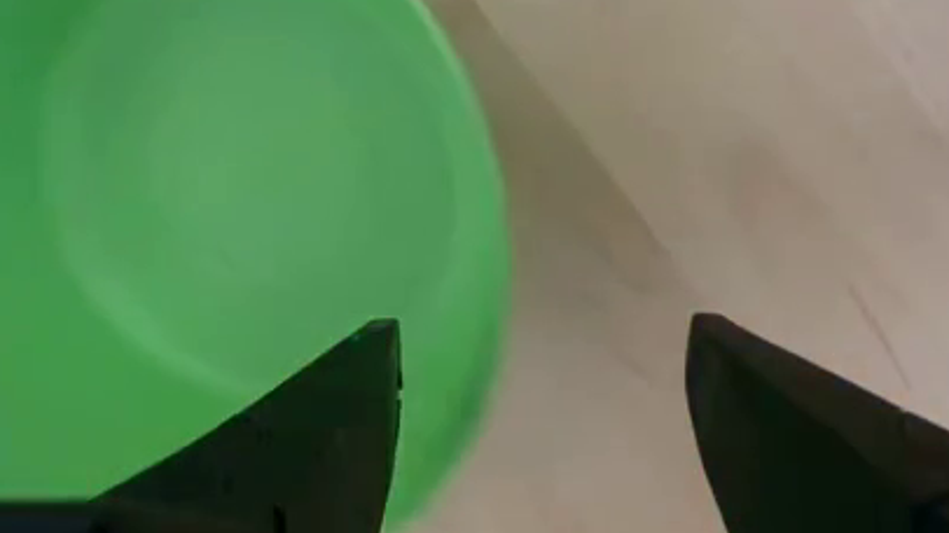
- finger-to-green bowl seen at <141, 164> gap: 9.2 centimetres
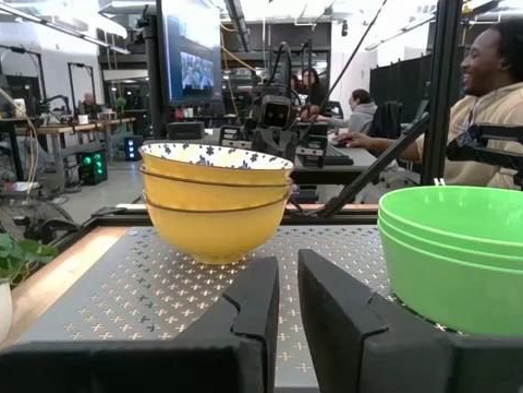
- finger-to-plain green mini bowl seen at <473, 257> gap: 11.6 centimetres
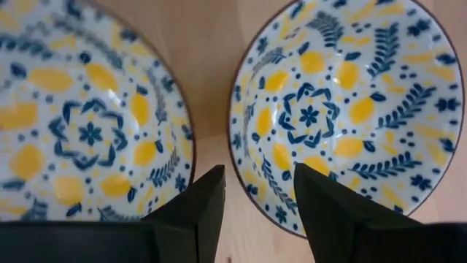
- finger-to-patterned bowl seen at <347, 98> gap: 8.8 centimetres
